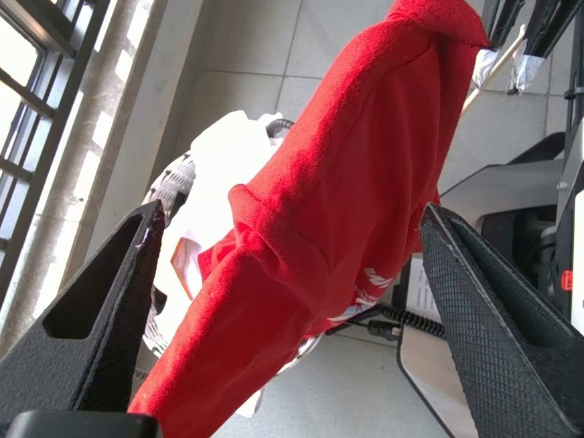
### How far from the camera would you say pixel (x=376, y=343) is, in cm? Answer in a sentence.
Measured from the camera, pixel (x=376, y=343) is 91.6 centimetres away.

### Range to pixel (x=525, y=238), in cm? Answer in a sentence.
The z-distance from the camera to pixel (x=525, y=238) is 70.1 centimetres.

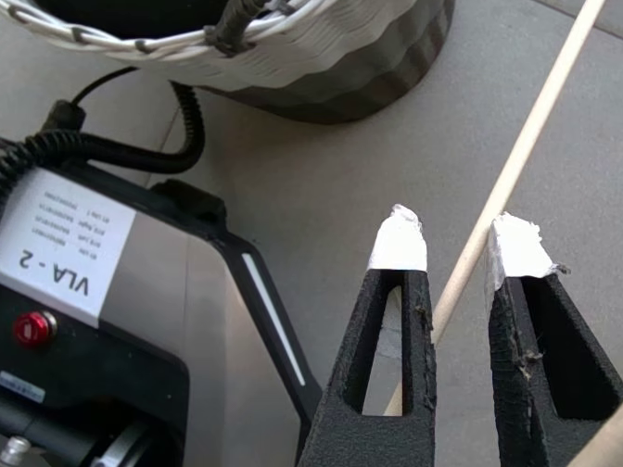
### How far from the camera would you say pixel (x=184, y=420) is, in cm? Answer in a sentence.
Measured from the camera, pixel (x=184, y=420) is 48.2 centimetres away.

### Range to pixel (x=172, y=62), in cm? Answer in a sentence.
The z-distance from the camera to pixel (x=172, y=62) is 37.5 centimetres.

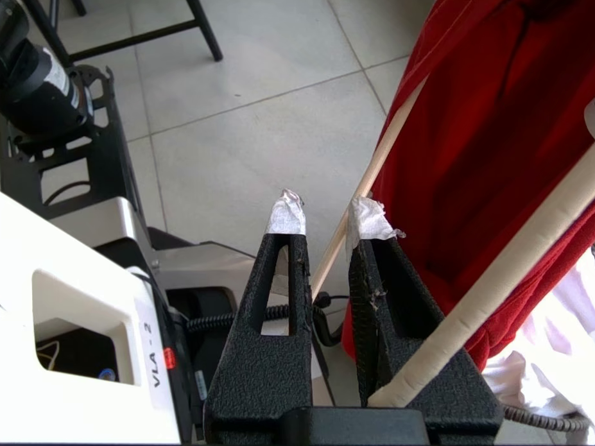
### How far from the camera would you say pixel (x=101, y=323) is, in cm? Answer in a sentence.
Measured from the camera, pixel (x=101, y=323) is 35.1 centimetres away.

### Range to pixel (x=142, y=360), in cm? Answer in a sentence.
The z-distance from the camera to pixel (x=142, y=360) is 35.9 centimetres.

